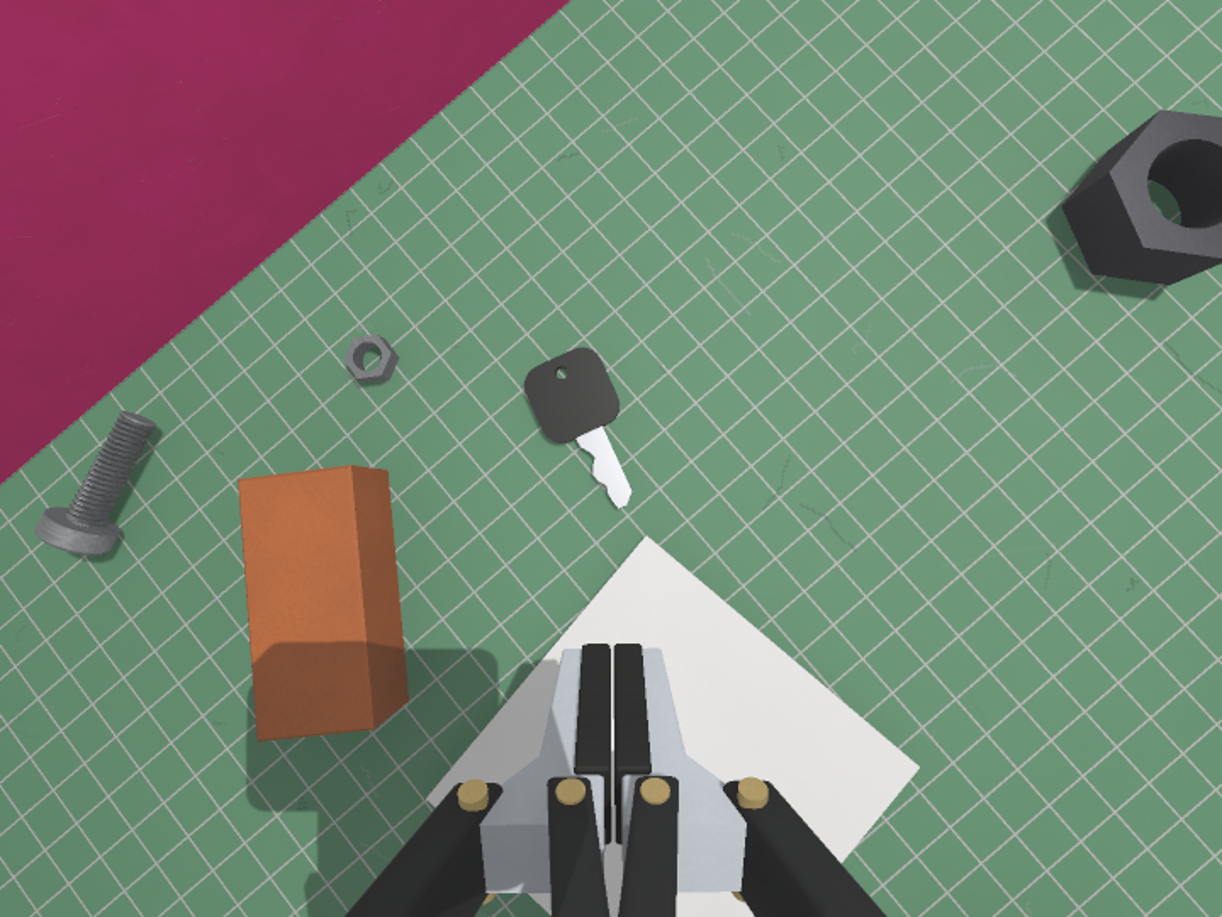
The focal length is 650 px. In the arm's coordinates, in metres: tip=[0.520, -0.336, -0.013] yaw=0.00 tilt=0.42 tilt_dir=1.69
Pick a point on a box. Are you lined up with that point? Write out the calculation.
Box: pixel (323, 601)
Spot straight below the gripper: (621, 632)
Offset right in the picture ~ -0.078 m
Offset up in the picture ~ 0.012 m
Picture right, in the arm's axes = (cos(yaw), sin(yaw)) = (cos(0.00), sin(0.00)) = (1.000, 0.000)
Picture up, in the arm's axes = (-sin(yaw), cos(yaw)) = (0.000, 1.000)
Move = offset right * picture right + offset up * picture up = -0.078 * (1.000, 0.000) + 0.012 * (0.000, 1.000) = (-0.078, 0.012) m
New position = tip + move = (0.520, -0.336) + (-0.078, 0.012) = (0.442, -0.324) m
Distance to move = sqrt((-0.078)**2 + 0.012**2) = 0.079 m
Lined up (within 0.02 m)? 0.079 >= 0.02, so no
